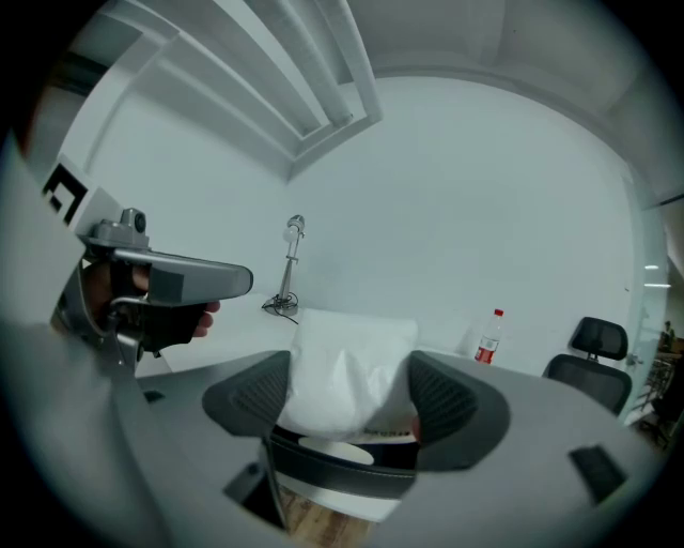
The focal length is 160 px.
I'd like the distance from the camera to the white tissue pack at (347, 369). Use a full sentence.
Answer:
Relative to the camera, the white tissue pack at (347, 369) sits at a depth of 0.082 metres.
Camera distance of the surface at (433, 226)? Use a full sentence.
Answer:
By my estimate, the surface at (433, 226) is 0.615 metres from the camera.
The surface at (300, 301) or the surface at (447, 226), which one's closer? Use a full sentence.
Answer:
Comparing the surface at (447, 226) with the surface at (300, 301), the nearer to the camera is the surface at (447, 226).
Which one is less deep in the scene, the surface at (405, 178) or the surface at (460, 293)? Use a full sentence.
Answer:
Looking at the surface at (405, 178) and the surface at (460, 293), what sits nearer the lens is the surface at (460, 293).
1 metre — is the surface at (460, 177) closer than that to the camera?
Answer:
Yep.
